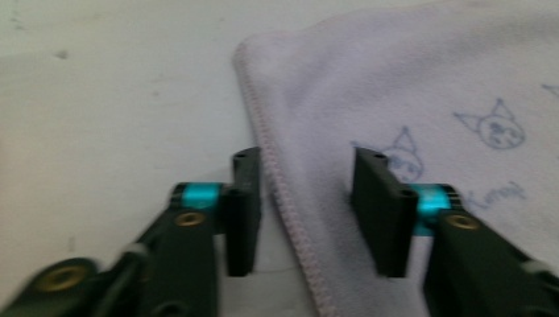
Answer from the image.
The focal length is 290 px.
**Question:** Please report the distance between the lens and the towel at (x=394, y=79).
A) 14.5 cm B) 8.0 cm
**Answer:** A

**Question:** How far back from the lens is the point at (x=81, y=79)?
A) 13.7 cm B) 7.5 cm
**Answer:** A

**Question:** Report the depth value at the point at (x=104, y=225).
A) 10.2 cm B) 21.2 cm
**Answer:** A

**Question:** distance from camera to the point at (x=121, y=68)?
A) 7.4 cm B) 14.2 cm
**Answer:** B

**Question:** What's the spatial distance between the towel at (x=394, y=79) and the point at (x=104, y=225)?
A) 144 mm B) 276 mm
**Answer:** A

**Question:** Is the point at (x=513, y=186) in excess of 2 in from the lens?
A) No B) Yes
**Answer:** B

